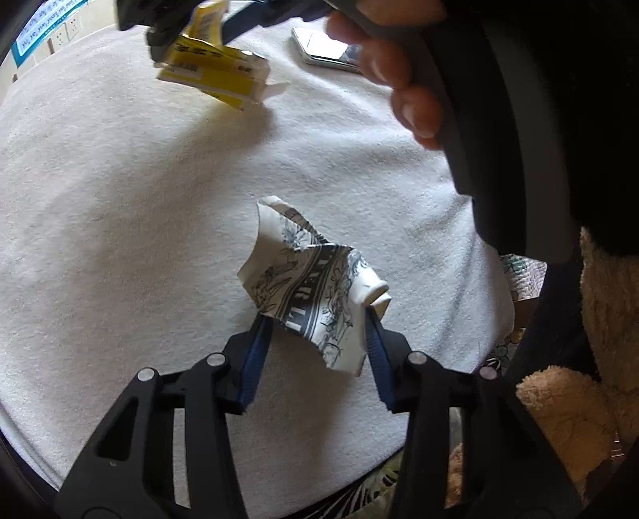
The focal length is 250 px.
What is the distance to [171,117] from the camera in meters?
0.128

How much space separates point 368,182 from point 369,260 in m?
0.058

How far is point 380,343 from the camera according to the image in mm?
88

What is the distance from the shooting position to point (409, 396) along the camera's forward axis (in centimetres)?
6.3

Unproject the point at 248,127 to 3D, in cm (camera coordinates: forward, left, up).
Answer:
(14.6, 4.7, 8.3)

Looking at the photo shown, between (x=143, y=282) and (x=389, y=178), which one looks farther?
(x=389, y=178)

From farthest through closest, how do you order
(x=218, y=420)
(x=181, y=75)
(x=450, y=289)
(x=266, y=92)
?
1. (x=450, y=289)
2. (x=266, y=92)
3. (x=181, y=75)
4. (x=218, y=420)

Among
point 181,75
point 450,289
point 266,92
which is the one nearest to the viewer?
point 181,75

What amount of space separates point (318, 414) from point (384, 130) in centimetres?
21.9

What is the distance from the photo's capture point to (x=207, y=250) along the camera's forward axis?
0.391ft

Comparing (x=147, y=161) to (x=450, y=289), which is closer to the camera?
(x=147, y=161)

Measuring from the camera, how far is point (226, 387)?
0.067 meters

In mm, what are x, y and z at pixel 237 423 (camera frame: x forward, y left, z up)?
(100, 42, -90)

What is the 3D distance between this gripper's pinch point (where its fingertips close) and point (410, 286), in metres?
0.070

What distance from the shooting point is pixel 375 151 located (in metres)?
0.181

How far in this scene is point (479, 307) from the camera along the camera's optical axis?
184mm

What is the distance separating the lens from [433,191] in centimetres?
19.5

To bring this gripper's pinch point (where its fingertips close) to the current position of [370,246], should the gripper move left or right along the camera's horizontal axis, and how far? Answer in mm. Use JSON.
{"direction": "right", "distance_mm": 34}

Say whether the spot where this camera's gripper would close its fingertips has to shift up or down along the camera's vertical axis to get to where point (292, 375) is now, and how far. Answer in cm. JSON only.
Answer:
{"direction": "down", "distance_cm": 3.1}

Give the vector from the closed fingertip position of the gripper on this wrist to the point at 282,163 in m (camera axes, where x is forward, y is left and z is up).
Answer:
(0.018, 0.022, 0.090)

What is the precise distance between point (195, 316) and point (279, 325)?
0.044 meters

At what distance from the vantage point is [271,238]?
9.6 cm

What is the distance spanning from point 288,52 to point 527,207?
0.248 metres

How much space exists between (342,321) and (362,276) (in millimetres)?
23

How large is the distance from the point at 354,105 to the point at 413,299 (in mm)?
168

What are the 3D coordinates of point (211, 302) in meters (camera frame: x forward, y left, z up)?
(0.114, 0.053, -0.026)

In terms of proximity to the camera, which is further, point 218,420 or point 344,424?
point 344,424
